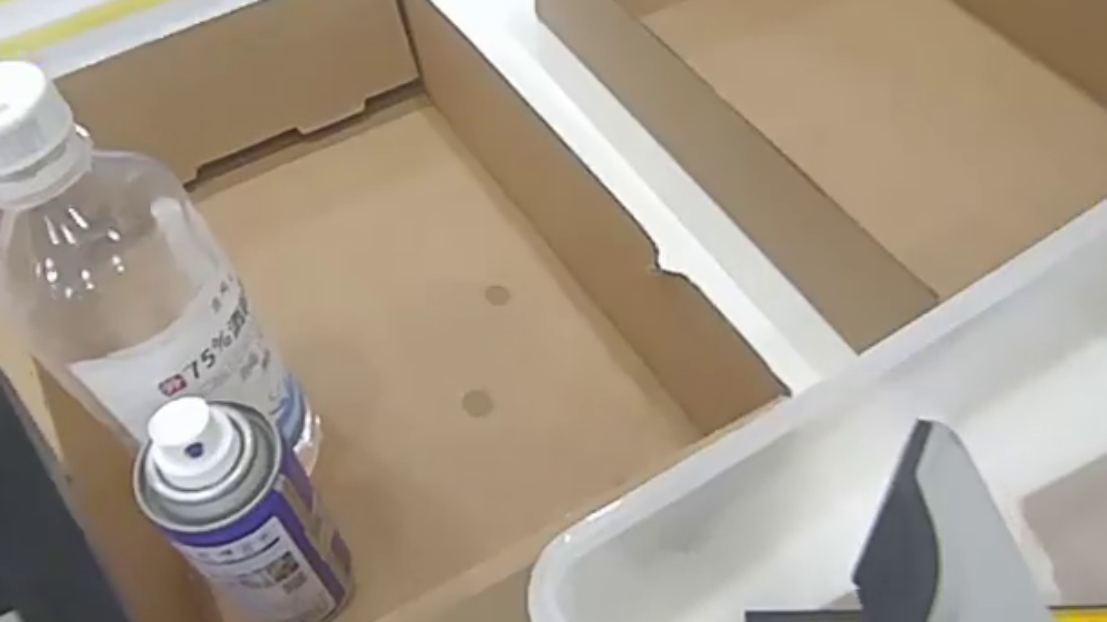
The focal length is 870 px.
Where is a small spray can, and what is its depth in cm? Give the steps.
Position in the image: (220, 485)
Endpoints: (190, 563), (299, 464)
Size in pixels = √((299 − 190)² + (563 − 464)²) = 147 px
Actual size ≈ 4.2 cm
Depth = focal length × actual size ÷ size in pixels = 870 × 4.2 ÷ 147 = 24.9 cm
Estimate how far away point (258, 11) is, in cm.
42.2
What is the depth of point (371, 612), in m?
0.315
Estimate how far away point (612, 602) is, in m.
0.252
